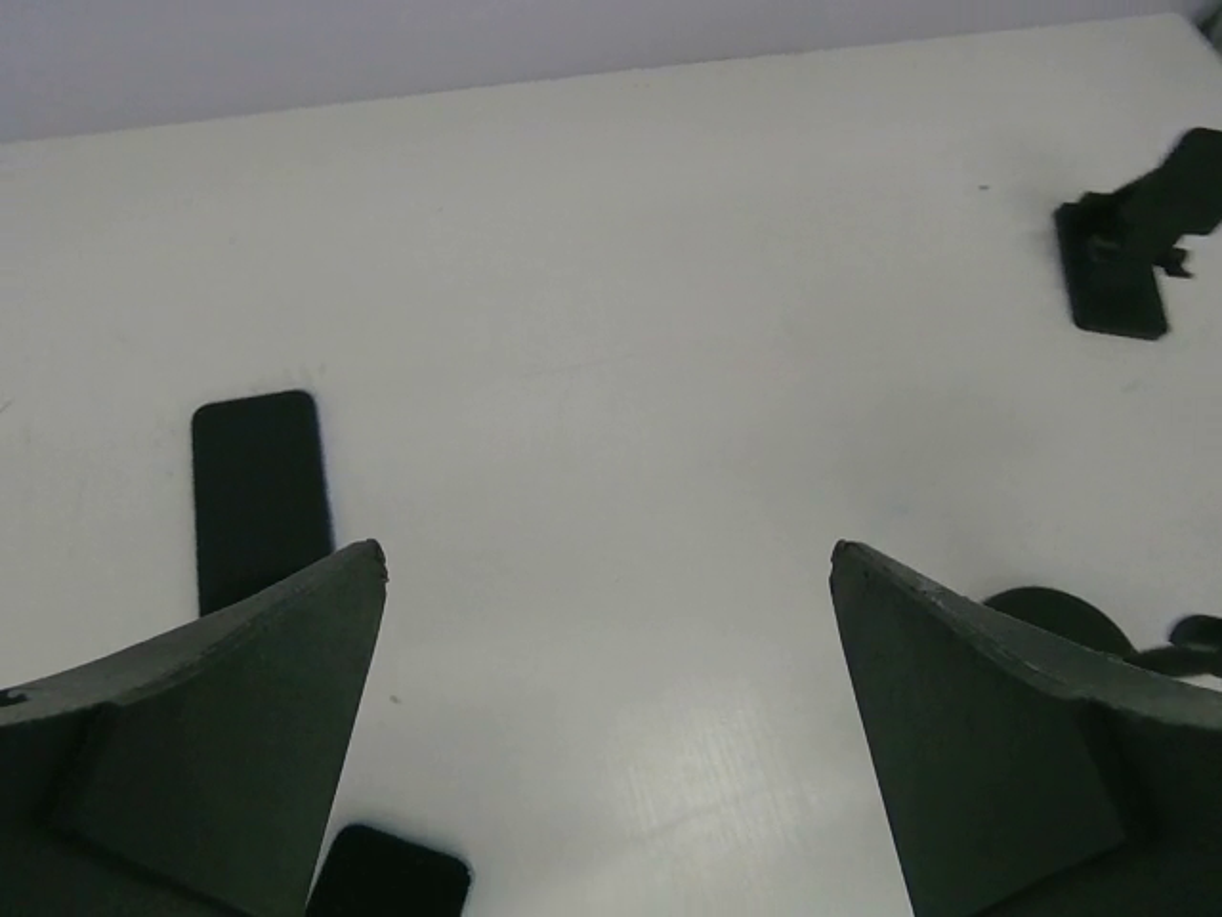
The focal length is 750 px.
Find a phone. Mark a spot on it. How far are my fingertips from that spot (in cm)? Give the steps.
Where the fingertips would meet: at (606, 557), depth ≈ 14.9 cm
Phone: at (256, 447), depth ≈ 43.4 cm
Ahead = object depth - fingertip depth = 43.4 - 14.9 = 28.5 cm
Right of the fingertips ≈ -20.7 cm
Down from the fingertips ≈ -3.0 cm
Straight-line distance = √(ahead² + right² + down²) = √(28.5² + (-20.7)² + (-3.0)²) = 35.4 cm
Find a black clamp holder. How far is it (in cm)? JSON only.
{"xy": [1121, 234], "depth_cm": 51.1}
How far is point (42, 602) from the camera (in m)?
0.395
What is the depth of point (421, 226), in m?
0.510
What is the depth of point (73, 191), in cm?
49.3
